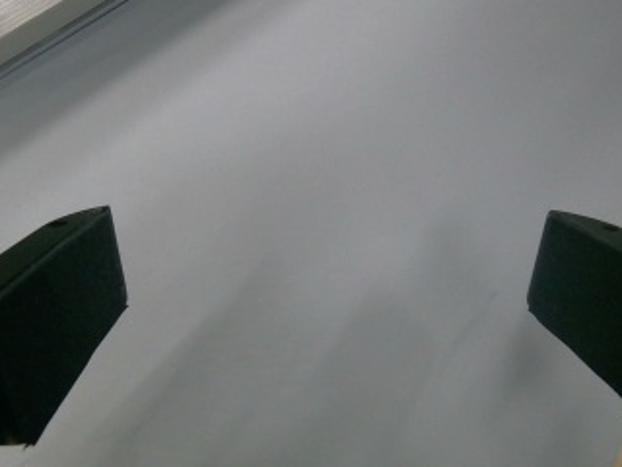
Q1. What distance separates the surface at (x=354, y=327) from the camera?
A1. That's 4.9in.

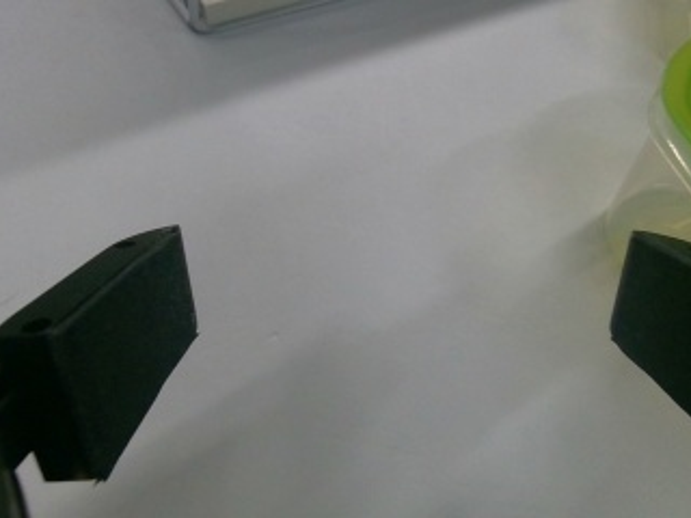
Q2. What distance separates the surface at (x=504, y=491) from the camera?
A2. That's 4.8in.

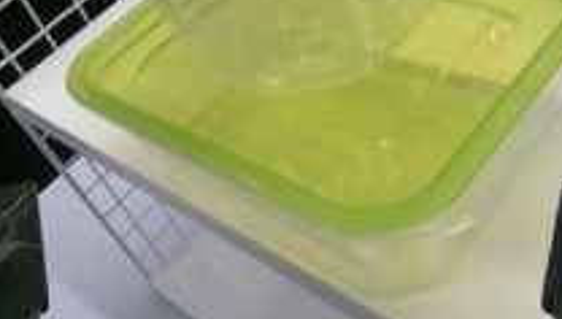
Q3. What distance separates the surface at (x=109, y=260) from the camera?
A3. That's 19.2in.

